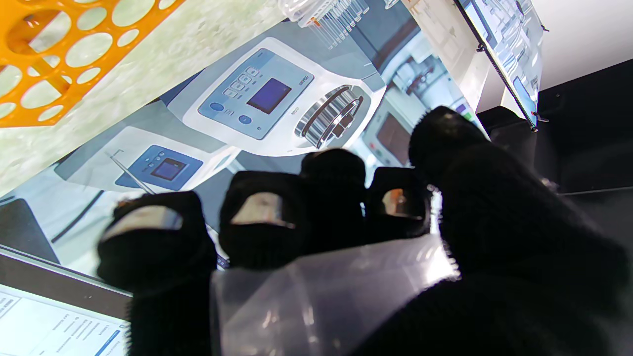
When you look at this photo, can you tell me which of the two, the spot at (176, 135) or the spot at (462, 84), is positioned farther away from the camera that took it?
The spot at (462, 84)
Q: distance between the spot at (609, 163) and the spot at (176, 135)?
Around 4.24 metres
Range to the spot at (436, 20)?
Around 2.34 metres
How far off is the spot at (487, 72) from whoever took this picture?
Around 2.63 metres
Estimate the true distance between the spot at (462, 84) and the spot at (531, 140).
Around 1.57 metres
